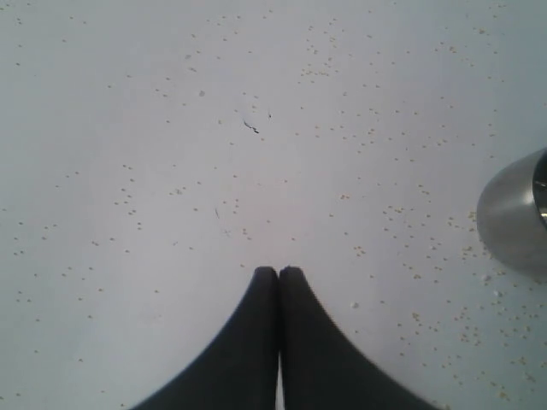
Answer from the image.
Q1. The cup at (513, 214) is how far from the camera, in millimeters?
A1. Approx. 234 mm

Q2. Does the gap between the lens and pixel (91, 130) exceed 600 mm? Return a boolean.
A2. False

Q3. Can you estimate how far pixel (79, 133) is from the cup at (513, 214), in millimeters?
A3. Approx. 296 mm

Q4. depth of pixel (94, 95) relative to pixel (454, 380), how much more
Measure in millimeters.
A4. Approx. 62 mm

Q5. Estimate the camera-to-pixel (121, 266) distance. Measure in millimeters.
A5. Approx. 293 mm

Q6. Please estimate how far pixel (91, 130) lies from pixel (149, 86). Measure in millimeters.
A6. Approx. 55 mm

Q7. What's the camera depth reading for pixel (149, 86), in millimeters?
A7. Approx. 330 mm

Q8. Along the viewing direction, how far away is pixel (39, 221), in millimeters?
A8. Approx. 303 mm

